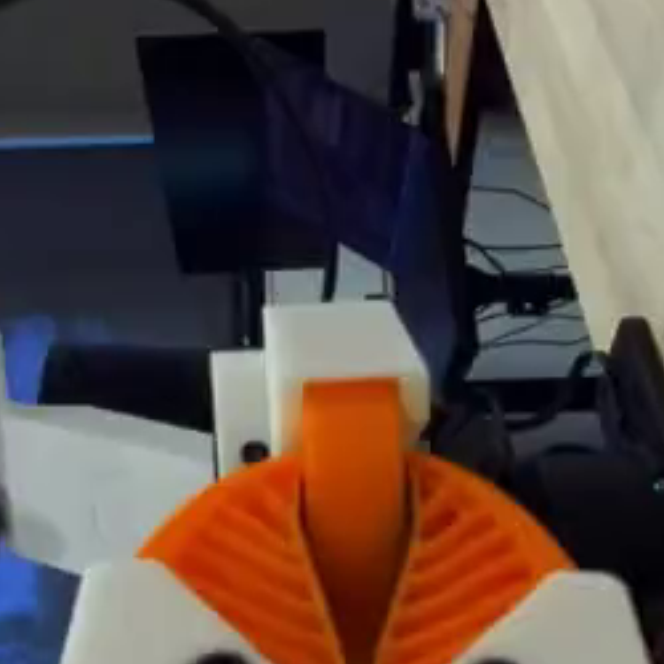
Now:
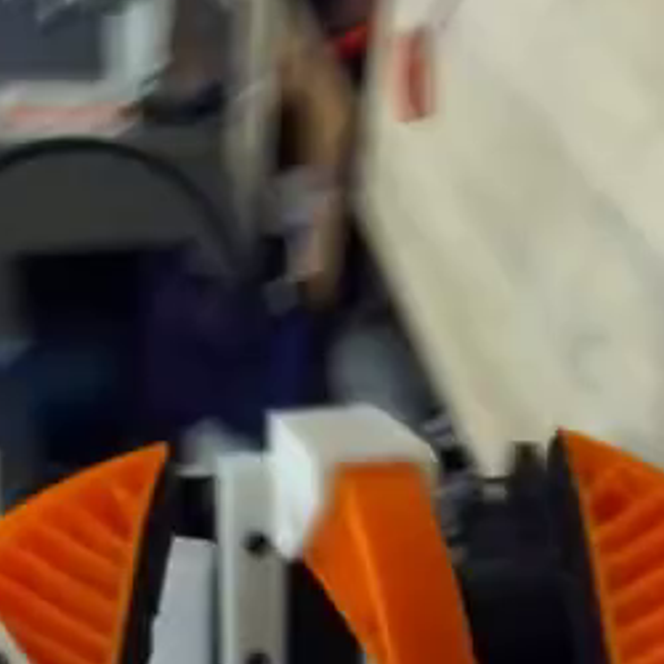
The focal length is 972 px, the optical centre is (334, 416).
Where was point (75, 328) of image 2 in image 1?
[204, 124]
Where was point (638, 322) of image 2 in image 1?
out of view
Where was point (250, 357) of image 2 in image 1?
[369, 172]
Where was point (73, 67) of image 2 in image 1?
out of view
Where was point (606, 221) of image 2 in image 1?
out of view
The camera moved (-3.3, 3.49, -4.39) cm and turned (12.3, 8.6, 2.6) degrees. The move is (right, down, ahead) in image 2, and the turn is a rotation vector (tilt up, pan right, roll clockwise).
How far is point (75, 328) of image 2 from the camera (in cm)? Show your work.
Same point in image 1: (204, 124)
Lens distortion: small
With the camera's turn undone = (204, 124) rotated by (-12.3, -8.6, -2.6) degrees = (51, 345)
Disparity in x = 51 - 75 = -24 px
Pixels from centre = 51 - 334 = -283 px
Depth = (focal length * move right - pixels from centre * move ahead) / disparity = (972 * (-3.3) - (-283) * (-4.39)) / (-24) = (-3207.6 - 1242.37) / (-24) = -4449.97 / (-24) = 185.4 cm
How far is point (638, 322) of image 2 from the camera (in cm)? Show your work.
Same point in image 1: out of view, so can't triangulate
Estimated depth ~ 42.6 cm
